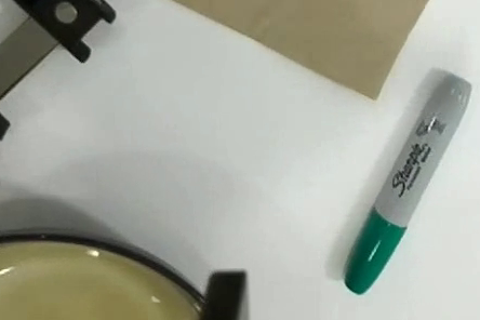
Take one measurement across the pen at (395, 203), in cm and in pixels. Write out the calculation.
True size ≈ 13.3 cm
Edges: (352, 291), (458, 77)
Size in the image = √((458 - 352)² + (291 - 77)²) = 239 px
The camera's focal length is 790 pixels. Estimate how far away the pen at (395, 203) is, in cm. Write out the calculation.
Distance from the camera = focal length · true size / size in the image = 790 · 13.3 / 239 = 44.0 cm
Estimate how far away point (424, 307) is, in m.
0.488
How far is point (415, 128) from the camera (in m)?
0.426
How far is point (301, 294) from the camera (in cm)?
47.5
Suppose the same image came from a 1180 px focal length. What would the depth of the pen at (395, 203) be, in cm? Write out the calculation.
Distance from the camera = focal length · true size / size in the image = 1180 · 13.3 / 239 = 65.7 cm
